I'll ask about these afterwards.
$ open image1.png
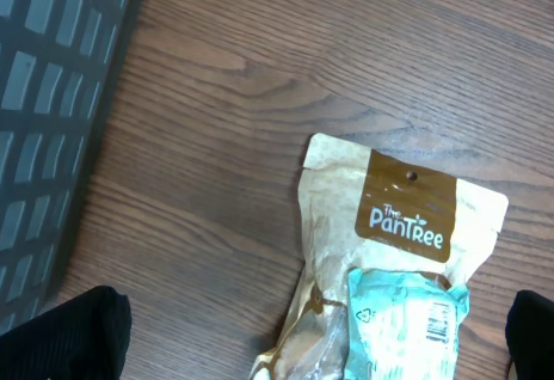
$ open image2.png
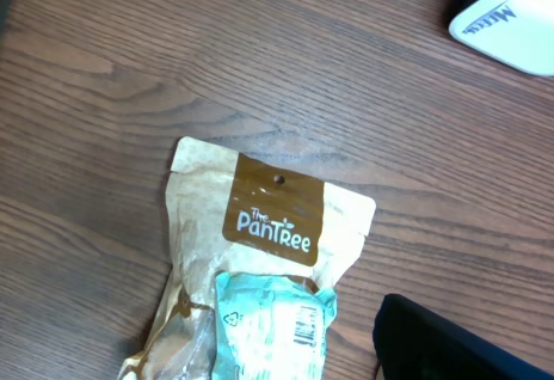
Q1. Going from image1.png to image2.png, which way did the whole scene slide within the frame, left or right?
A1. Left

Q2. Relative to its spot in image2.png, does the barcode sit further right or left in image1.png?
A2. Right

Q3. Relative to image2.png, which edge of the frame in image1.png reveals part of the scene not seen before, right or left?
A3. Left

